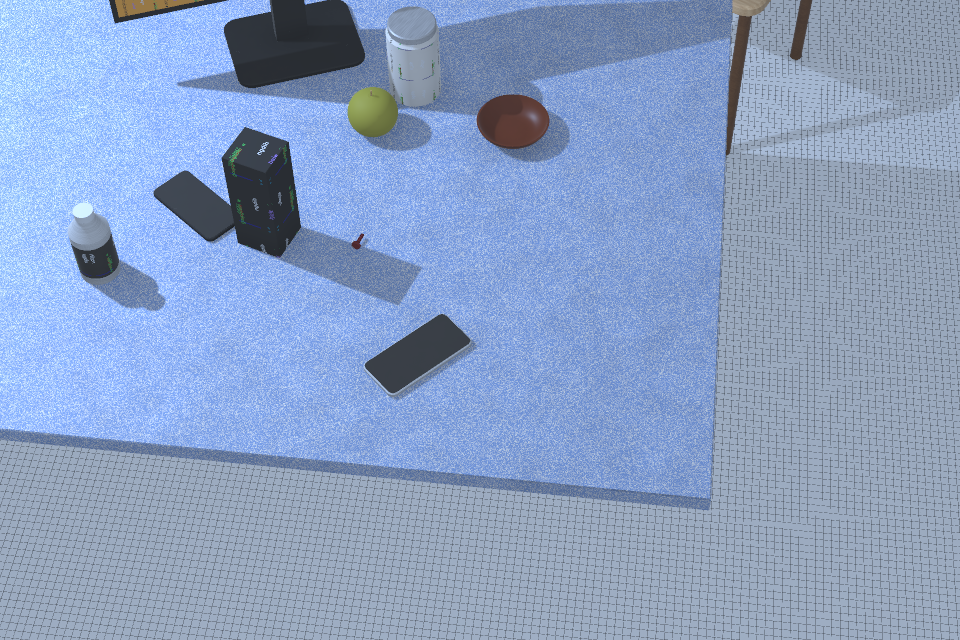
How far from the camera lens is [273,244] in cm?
252.7

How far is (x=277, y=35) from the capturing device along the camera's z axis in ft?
9.248

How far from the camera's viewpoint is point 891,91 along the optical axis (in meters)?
3.998

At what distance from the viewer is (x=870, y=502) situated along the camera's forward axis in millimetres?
3297

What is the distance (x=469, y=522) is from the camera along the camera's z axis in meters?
3.278

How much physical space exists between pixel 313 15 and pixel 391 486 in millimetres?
986

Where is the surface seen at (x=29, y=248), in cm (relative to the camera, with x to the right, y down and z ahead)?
(-70.0, -11.1, 256.6)

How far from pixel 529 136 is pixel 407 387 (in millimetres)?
534

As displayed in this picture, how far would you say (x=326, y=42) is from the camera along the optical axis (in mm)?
2827

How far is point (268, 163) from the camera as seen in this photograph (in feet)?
7.892

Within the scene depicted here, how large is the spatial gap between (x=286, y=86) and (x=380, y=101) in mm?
212

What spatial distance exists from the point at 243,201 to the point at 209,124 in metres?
0.304

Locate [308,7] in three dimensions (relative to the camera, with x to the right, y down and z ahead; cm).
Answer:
(-29.9, -54.5, 288.1)

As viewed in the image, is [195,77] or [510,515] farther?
[510,515]

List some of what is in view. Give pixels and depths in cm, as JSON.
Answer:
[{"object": "bottle", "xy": [93, 245], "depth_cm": 244.9}, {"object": "jar", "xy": [413, 56], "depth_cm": 264.8}]

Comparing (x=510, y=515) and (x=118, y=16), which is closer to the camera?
(x=118, y=16)

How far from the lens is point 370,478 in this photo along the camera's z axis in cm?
334.2

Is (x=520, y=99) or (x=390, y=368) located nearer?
(x=390, y=368)
